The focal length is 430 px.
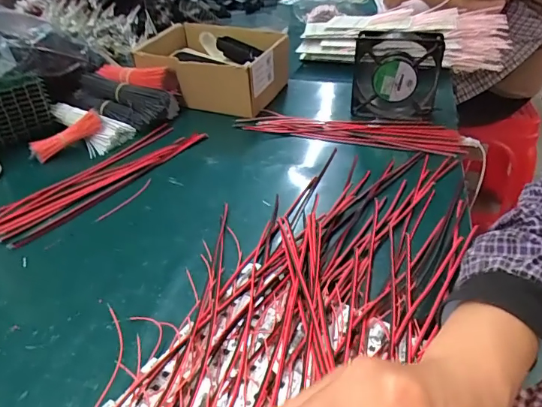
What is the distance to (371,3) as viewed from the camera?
1.445 m

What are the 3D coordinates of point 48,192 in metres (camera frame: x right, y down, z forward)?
(-0.269, -0.013, 0.518)

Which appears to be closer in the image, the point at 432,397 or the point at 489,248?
the point at 432,397

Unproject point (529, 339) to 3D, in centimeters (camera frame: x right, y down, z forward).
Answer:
(15.5, 8.2, 25.8)

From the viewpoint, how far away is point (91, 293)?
390 mm

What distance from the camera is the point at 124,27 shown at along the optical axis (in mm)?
1006

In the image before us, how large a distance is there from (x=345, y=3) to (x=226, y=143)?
1.112m

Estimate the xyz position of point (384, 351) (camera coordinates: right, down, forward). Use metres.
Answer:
(0.087, 0.113, 0.326)

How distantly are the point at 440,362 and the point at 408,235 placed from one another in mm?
200

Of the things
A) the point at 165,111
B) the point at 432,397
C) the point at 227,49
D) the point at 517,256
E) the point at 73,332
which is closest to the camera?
the point at 432,397

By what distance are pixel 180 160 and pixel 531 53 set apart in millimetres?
939

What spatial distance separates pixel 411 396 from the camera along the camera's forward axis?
0.198 metres

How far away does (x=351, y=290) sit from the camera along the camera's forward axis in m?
0.374

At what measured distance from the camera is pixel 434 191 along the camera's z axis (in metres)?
0.486

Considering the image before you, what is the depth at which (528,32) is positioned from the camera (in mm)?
1006

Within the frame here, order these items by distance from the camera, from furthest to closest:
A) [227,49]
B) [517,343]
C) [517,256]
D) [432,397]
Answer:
[227,49] → [517,256] → [517,343] → [432,397]

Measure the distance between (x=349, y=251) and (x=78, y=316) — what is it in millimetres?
252

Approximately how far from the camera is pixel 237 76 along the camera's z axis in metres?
0.638

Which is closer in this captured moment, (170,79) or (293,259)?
(293,259)

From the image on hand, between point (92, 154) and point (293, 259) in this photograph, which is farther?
point (92, 154)

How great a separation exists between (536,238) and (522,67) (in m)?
0.955

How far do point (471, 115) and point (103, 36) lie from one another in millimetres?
947

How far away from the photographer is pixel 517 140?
1236 millimetres
